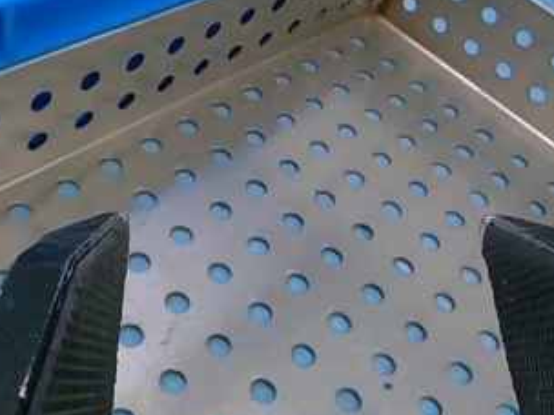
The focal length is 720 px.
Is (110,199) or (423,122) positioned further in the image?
(423,122)

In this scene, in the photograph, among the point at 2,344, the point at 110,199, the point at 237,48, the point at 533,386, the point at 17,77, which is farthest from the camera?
the point at 237,48

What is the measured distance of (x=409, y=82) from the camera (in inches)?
10.32

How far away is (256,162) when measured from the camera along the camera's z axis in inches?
8.43

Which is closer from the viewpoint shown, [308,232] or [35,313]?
[35,313]

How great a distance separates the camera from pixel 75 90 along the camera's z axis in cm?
17.7

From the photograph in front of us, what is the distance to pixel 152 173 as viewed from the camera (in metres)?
0.20

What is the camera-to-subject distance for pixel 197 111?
0.22m

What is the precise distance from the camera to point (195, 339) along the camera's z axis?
0.17m

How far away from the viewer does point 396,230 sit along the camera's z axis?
21.3 centimetres

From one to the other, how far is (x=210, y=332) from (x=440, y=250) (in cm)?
7.7

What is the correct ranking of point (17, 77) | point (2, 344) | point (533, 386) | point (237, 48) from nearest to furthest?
1. point (2, 344)
2. point (533, 386)
3. point (17, 77)
4. point (237, 48)

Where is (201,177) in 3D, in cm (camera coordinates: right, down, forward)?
(-2.2, -0.9, 20.4)

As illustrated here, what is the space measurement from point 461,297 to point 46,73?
126 mm

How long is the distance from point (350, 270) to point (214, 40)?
0.08m

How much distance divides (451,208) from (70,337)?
172mm

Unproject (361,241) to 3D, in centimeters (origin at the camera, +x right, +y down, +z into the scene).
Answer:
(2.4, 0.9, 20.7)

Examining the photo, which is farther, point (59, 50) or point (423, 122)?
point (423, 122)

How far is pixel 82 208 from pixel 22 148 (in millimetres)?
22

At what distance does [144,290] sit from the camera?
6.93 inches

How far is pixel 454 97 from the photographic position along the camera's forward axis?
0.865 ft

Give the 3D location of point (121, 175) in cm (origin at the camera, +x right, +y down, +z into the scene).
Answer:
(-4.3, -0.9, 19.6)

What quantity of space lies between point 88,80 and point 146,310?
0.06 metres
